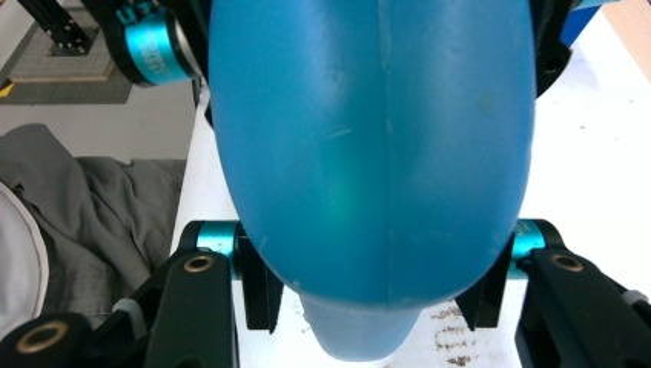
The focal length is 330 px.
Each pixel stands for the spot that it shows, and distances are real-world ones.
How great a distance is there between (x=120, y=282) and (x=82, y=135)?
1078 millimetres

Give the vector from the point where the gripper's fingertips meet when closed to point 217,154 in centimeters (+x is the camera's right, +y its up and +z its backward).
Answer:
(-12.2, 4.1, -24.0)

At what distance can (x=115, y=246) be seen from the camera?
0.33m

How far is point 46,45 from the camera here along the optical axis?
1.36 m

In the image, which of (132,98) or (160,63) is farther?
(132,98)

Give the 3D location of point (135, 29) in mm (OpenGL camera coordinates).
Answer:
(-44, 36, -77)

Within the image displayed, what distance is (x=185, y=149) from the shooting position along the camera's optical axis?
1105 mm

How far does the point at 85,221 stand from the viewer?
321mm

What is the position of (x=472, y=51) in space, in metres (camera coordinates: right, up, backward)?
(0.020, 0.018, -0.044)

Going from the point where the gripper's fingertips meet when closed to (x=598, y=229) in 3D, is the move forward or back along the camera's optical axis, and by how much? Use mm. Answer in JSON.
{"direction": "forward", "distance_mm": 178}

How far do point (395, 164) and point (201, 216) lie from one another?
11.87 inches

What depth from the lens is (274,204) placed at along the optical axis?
0.06 metres

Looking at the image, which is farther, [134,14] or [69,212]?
[69,212]

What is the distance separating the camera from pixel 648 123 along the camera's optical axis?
1.108ft

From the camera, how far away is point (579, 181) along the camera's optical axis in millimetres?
313

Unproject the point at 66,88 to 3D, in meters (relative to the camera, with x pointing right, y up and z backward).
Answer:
(-0.995, 0.375, -1.277)

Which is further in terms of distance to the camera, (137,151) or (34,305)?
(137,151)

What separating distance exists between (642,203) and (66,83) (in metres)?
1.68

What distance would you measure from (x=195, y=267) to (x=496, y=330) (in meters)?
0.26

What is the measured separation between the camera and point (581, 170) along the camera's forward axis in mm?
318

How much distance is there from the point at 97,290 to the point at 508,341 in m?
0.36

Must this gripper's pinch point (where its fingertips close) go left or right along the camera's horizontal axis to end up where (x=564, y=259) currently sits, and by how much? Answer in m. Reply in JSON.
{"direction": "right", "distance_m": 0.042}

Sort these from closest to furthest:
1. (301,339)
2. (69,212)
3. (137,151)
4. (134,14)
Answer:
1. (134,14)
2. (301,339)
3. (69,212)
4. (137,151)

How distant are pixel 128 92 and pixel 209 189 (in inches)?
45.88

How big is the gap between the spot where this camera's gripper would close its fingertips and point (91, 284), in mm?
313

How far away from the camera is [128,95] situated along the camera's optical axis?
1.24m

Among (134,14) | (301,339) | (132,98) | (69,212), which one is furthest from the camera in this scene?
(132,98)
